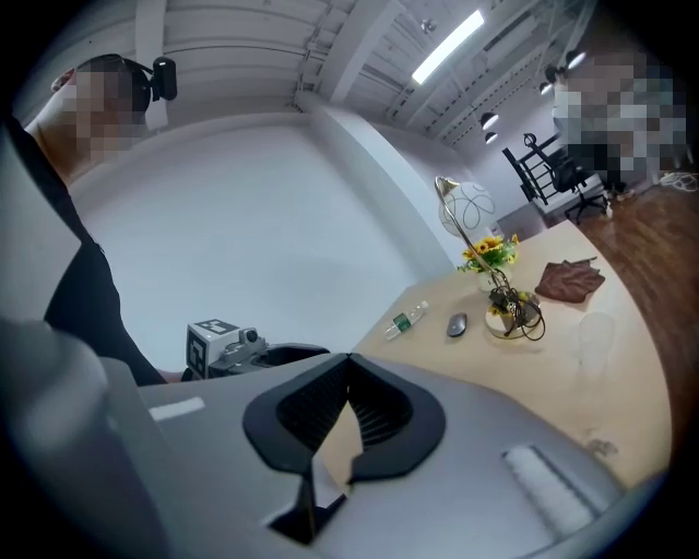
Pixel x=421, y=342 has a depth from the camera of 52 cm.
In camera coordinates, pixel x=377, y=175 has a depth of 119 cm.
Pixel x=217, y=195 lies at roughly 76 cm from the camera.
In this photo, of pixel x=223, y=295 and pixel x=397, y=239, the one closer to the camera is pixel x=223, y=295.
